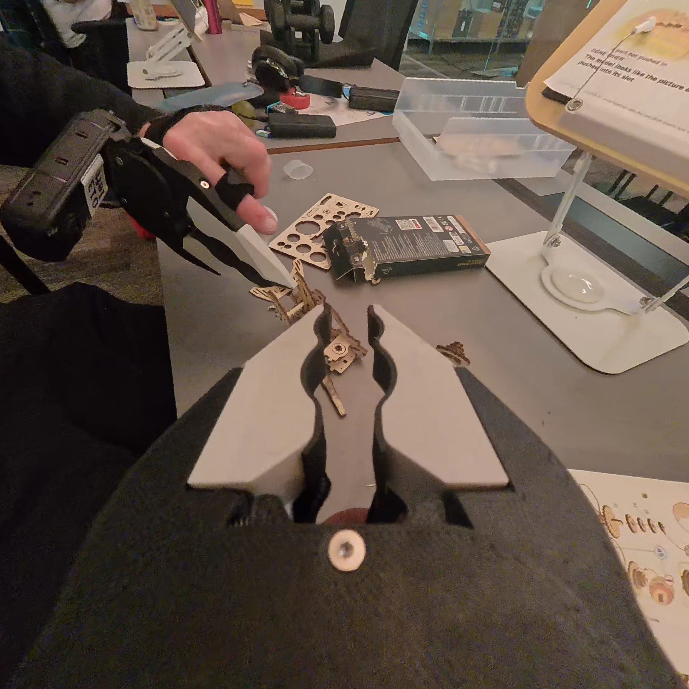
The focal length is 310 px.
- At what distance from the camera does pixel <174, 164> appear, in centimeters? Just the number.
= 21.5
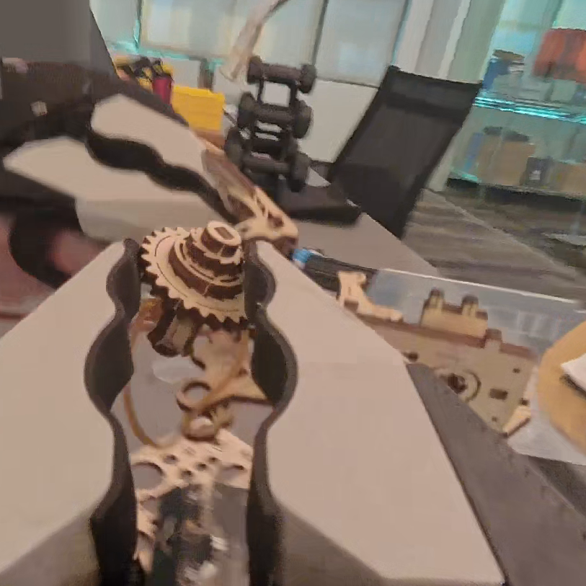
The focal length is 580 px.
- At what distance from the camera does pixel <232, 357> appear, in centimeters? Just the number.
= 17.1
